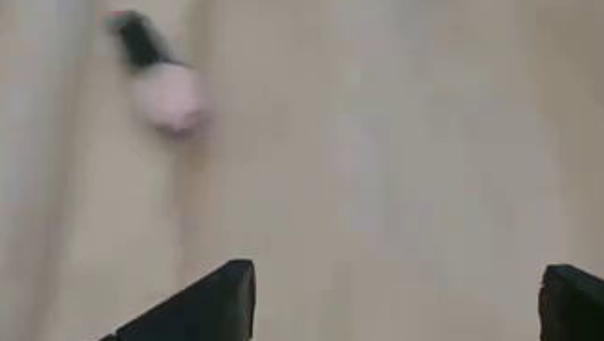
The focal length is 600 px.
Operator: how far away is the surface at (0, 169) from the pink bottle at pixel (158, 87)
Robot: 68 mm
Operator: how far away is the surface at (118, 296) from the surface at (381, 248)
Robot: 95 mm
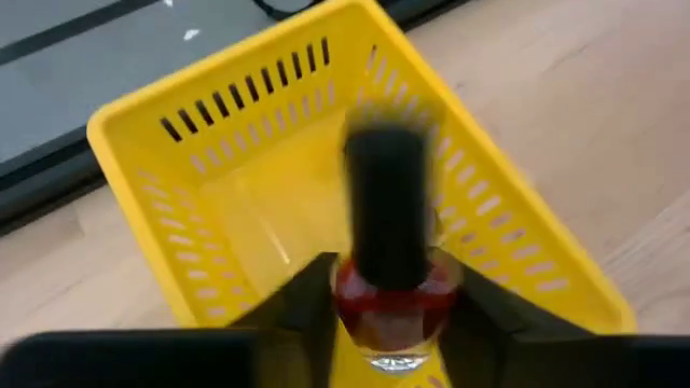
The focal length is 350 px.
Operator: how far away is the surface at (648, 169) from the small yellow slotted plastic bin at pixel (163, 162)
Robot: 238 mm
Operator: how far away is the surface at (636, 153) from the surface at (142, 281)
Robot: 257 mm
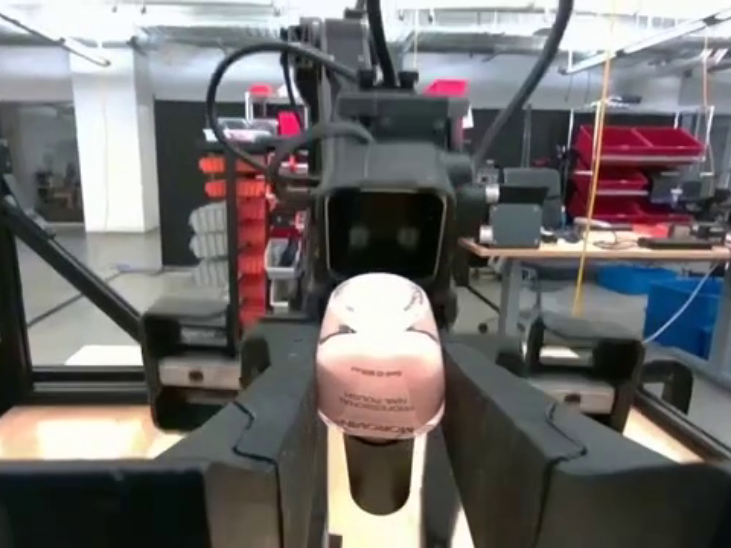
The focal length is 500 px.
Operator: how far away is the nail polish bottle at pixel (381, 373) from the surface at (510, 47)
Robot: 5422 mm
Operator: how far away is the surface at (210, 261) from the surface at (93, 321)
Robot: 1103 mm
